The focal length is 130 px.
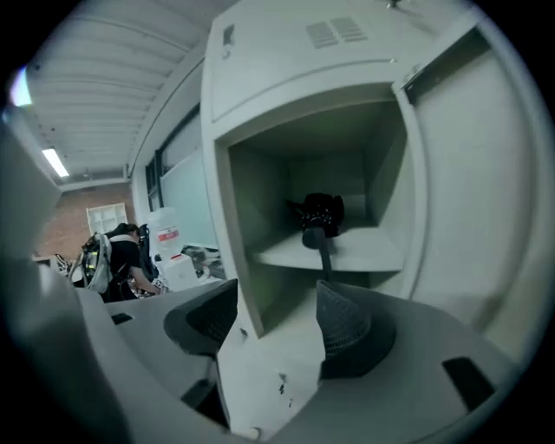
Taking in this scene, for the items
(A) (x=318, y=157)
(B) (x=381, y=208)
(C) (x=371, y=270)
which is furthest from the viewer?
(A) (x=318, y=157)

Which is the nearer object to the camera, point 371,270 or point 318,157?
point 371,270

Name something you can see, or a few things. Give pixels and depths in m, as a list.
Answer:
- shelf (363,252): 0.188 m
- black folded umbrella (320,215): 0.277 m

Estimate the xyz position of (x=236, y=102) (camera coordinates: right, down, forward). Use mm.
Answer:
(-60, -169, 146)

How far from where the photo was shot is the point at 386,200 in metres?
0.232

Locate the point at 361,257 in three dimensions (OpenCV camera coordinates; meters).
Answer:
(0.128, 0.057, 0.178)

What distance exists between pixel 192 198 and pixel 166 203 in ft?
3.259

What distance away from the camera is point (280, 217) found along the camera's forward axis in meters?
0.437

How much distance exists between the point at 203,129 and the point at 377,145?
35.5 centimetres

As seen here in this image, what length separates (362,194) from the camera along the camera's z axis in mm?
436

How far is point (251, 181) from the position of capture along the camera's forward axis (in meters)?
0.309

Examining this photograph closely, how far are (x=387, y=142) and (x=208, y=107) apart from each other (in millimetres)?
322

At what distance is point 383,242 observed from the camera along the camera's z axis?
20.5cm

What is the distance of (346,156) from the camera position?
42.9cm

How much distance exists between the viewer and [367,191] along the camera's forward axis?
39.6 centimetres

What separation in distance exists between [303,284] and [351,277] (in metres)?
0.183

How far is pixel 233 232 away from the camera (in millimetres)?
213

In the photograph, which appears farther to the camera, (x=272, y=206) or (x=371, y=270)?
(x=272, y=206)
